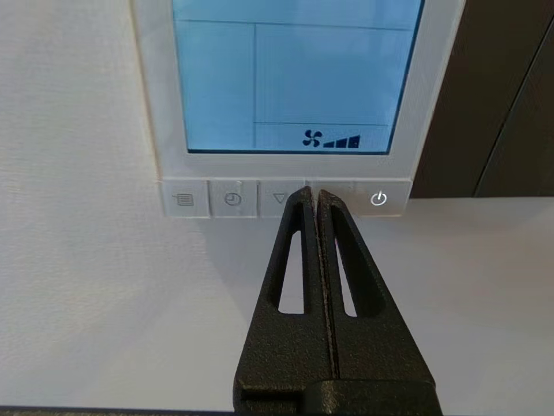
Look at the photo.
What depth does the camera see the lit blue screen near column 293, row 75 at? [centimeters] It's 10.3 cm away.
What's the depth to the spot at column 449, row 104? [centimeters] It's roughly 12.0 cm from the lens.
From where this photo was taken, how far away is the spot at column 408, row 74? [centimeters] 10.4 cm or so.
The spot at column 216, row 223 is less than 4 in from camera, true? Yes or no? no
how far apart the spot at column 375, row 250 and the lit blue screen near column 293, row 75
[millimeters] Looks like 91 mm.
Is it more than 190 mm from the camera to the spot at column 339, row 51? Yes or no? no
